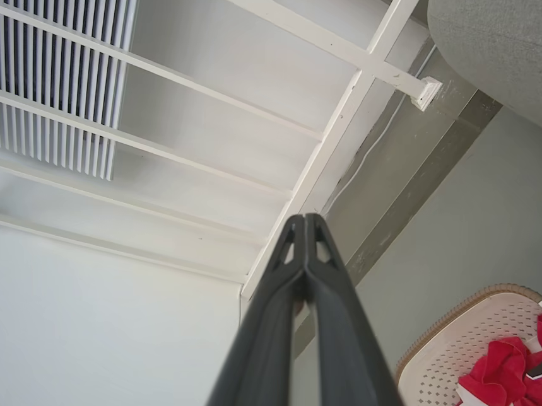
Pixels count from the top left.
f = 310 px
- Between the surface at (139, 389) and the surface at (372, 283), what's closest to the camera?
- Closer: the surface at (372, 283)
- Between the surface at (423, 45) and the surface at (178, 388), what's closest to the camera?
- Closer: the surface at (423, 45)
- Between the surface at (39, 394) and the surface at (361, 66), what's closest to the camera?
- Closer: the surface at (361, 66)
